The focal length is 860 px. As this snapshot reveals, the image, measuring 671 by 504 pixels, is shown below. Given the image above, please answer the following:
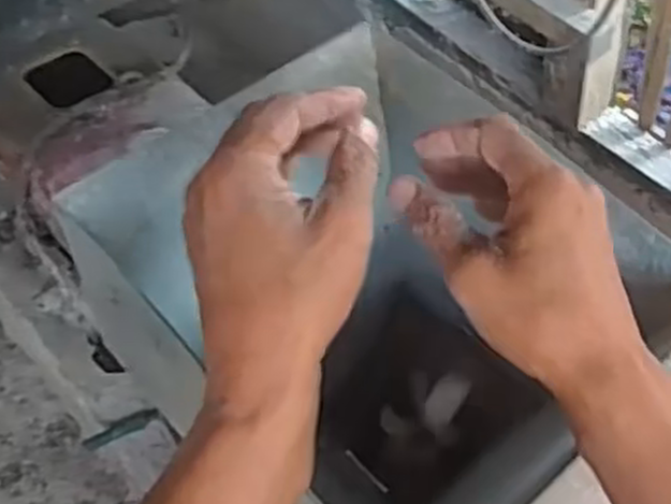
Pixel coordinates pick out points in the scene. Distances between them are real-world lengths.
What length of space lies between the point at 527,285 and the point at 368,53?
26.1cm

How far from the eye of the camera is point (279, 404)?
13.67 inches

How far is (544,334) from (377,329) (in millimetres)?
293

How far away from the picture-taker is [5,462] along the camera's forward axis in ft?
5.563

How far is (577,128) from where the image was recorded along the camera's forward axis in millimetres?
1369

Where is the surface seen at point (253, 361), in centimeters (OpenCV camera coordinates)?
(-2.9, 4.2, 34.7)

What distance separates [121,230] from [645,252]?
286 mm

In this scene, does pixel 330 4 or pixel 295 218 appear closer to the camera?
pixel 295 218

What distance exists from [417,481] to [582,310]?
32.1 cm

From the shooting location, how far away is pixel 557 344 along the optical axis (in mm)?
340

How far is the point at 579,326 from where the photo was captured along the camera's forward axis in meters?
0.339

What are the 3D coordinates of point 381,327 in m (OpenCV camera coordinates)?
(0.036, 0.054, 0.632)

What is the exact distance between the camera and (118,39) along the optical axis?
1.290 metres

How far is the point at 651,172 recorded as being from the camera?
131.9 cm

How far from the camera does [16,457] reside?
170.6cm

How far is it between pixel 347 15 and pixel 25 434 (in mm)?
993

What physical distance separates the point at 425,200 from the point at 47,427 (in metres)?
1.497

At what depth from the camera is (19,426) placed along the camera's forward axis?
174.3cm

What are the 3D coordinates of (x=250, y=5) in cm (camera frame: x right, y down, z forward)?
(-16.2, -50.1, 180.0)
